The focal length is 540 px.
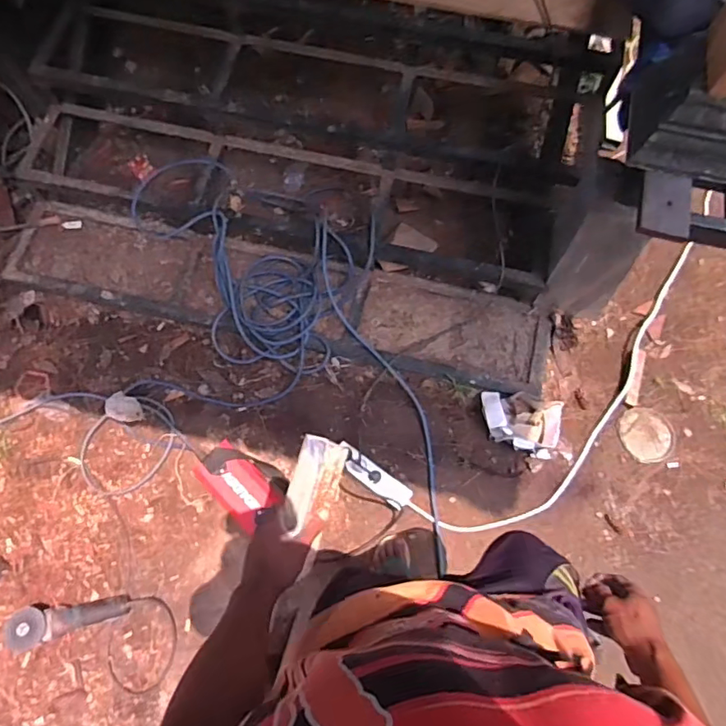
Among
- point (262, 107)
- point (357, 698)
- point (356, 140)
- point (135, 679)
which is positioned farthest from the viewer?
point (262, 107)

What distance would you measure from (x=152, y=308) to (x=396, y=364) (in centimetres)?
75.7

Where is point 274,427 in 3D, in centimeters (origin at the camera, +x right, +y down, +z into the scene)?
(-25.1, 18.3, 152.9)

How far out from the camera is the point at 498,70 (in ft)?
6.07

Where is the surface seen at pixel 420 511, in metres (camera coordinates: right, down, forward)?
(0.152, 0.388, 1.405)

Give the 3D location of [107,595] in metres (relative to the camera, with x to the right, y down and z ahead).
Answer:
(-0.657, 0.597, 1.386)

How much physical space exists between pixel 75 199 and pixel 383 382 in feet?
3.77

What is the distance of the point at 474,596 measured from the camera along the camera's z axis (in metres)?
0.62

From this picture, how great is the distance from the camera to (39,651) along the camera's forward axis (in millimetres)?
1352

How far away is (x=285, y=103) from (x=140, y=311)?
0.89 m

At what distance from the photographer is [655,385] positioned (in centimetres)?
145.9

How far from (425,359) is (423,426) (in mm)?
194

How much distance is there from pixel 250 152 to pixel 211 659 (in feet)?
4.92

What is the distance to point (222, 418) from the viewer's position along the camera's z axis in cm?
153.4

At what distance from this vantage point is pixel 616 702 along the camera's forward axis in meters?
0.28

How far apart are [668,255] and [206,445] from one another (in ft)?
4.75

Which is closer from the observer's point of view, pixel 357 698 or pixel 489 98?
pixel 357 698

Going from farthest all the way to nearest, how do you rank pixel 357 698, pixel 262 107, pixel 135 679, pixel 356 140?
1. pixel 262 107
2. pixel 356 140
3. pixel 135 679
4. pixel 357 698

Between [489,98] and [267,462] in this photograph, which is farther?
[489,98]

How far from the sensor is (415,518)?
140.2 centimetres

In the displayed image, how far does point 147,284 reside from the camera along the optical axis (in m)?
1.62

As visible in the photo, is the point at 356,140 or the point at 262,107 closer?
the point at 356,140

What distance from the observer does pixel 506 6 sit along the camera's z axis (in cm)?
142.7
